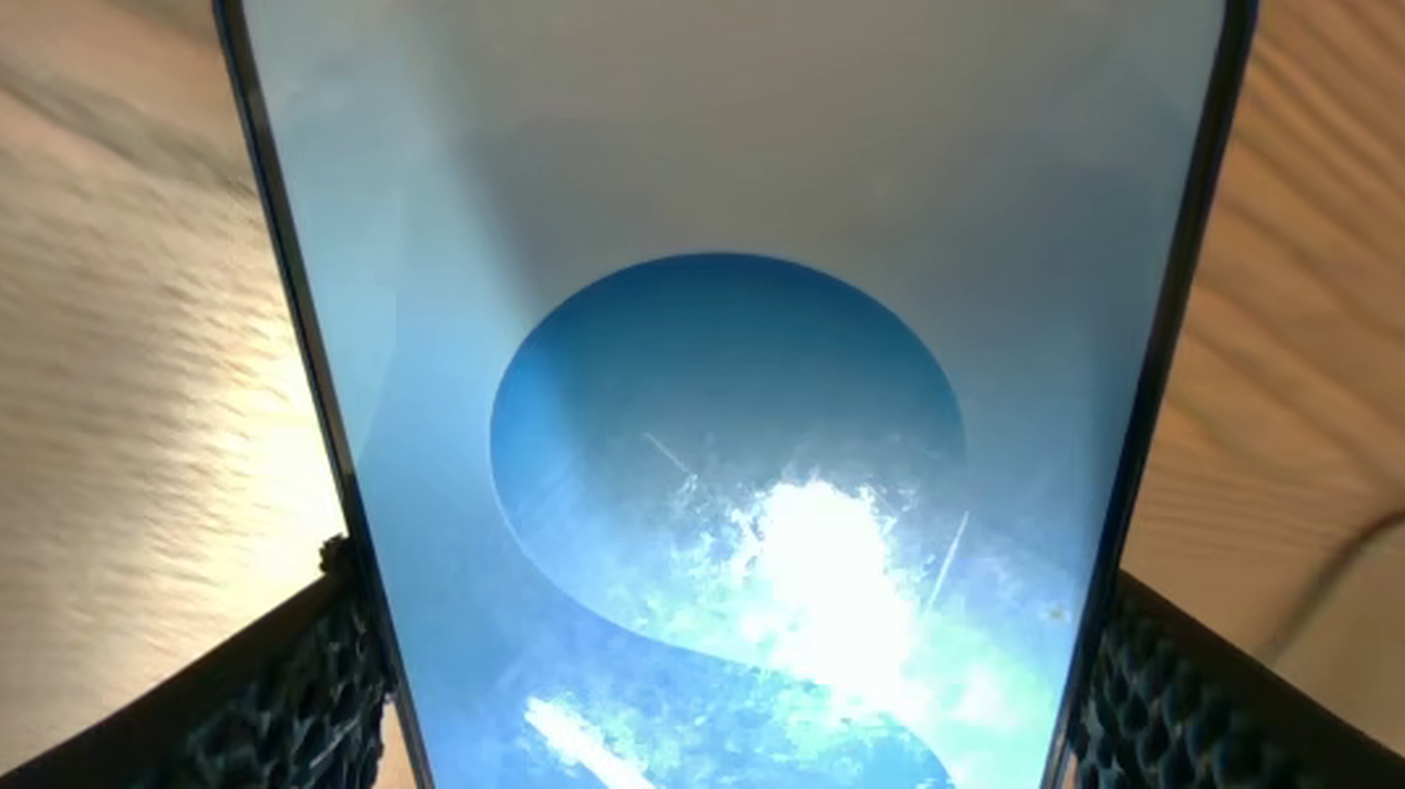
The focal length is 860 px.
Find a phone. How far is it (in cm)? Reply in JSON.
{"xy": [735, 145], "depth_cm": 6.4}
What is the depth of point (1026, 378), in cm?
7.2
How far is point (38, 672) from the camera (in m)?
0.154
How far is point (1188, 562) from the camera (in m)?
0.276
